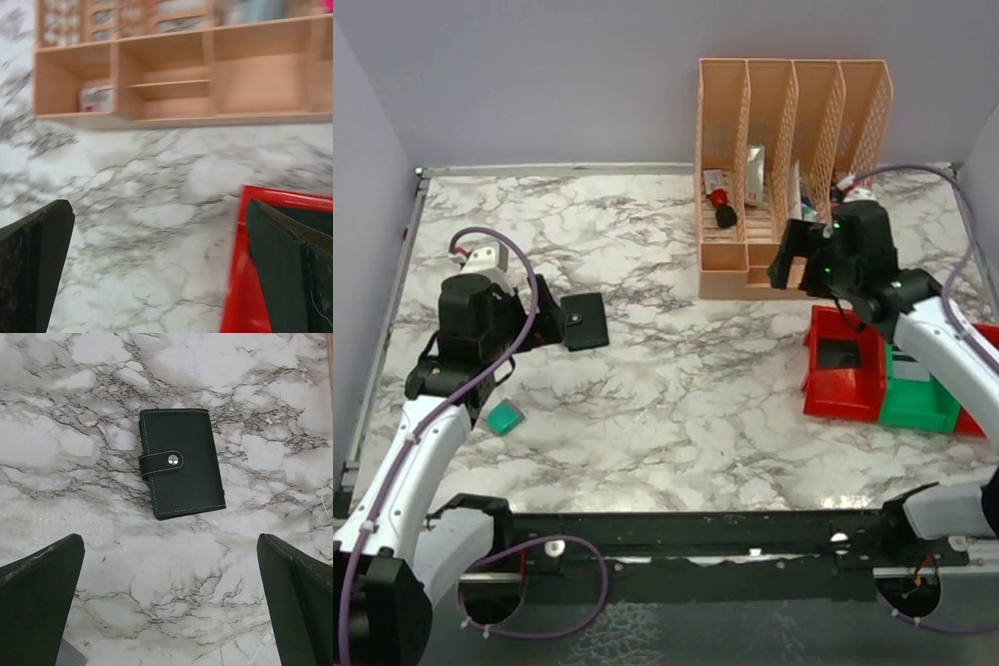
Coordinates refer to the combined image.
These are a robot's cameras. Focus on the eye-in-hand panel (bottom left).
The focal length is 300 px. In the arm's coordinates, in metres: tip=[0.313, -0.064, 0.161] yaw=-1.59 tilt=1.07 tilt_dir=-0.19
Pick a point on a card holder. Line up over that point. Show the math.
Card holder: at (184, 468)
Where the gripper would land: (129, 548)
Error right in the image ~ 0.048 m
Error up in the image ~ 0.077 m
Image right, in the arm's axes = (cos(yaw), sin(yaw)) = (cos(-1.59), sin(-1.59)) = (-0.019, -1.000)
Image up, in the arm's axes = (-sin(yaw), cos(yaw)) = (1.000, -0.019)
Move = error right * image right + error up * image up = 0.048 * (-0.019, -1.000) + 0.077 * (1.000, -0.019) = (0.076, -0.049) m
Goal = tip + move = (0.313, -0.064) + (0.076, -0.049) = (0.389, -0.113) m
Distance to move = sqrt(0.076**2 + (-0.049)**2) = 0.090 m
Lined up before moving (within 0.02 m)? 0.090 >= 0.02, so no
